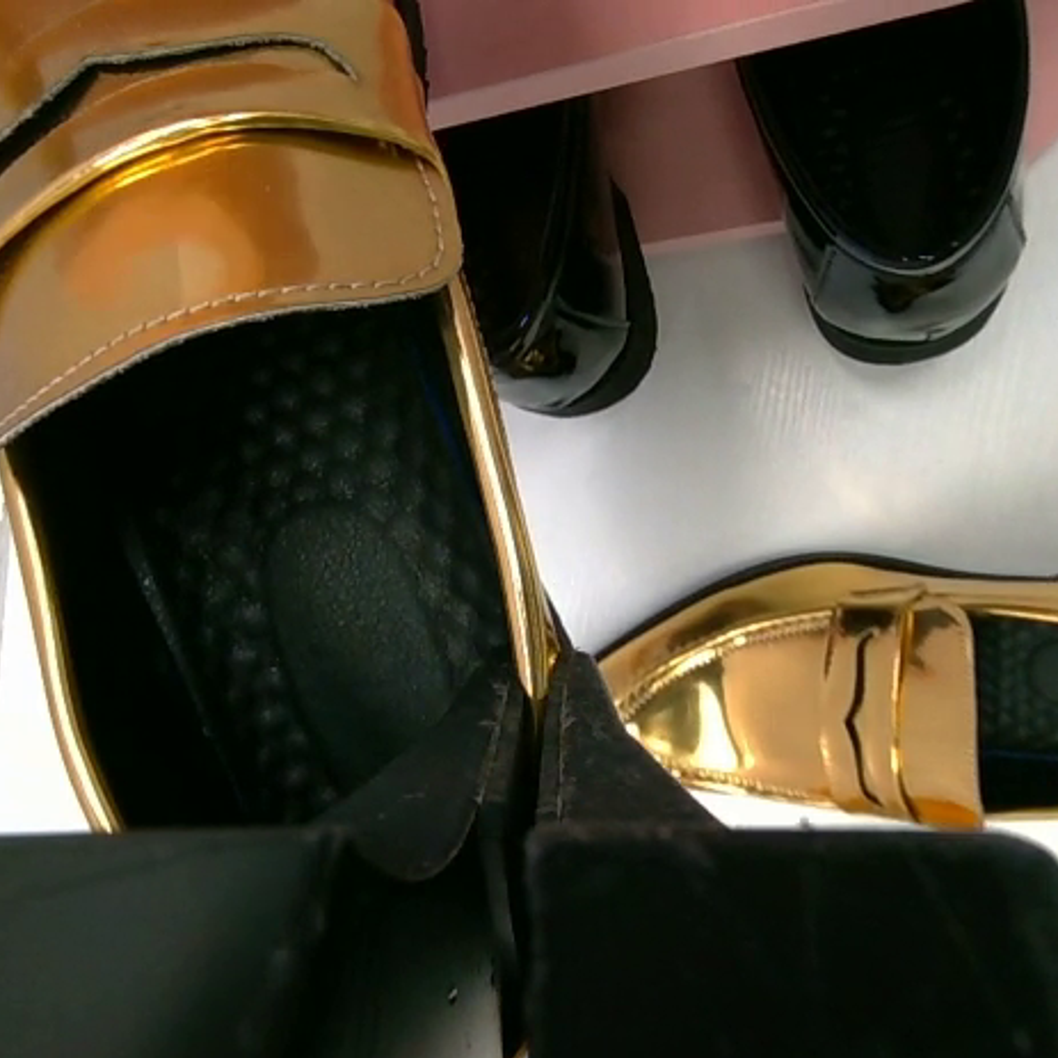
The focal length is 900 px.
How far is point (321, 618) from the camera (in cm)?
14.8
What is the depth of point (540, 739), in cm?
10.3
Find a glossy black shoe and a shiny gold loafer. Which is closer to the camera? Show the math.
Glossy black shoe: at (887, 124), depth ≈ 29.0 cm
Shiny gold loafer: at (869, 686), depth ≈ 32.0 cm
Compare the depths: 29.0 < 32.0
Closer to the camera: glossy black shoe
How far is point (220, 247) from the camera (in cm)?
9.9
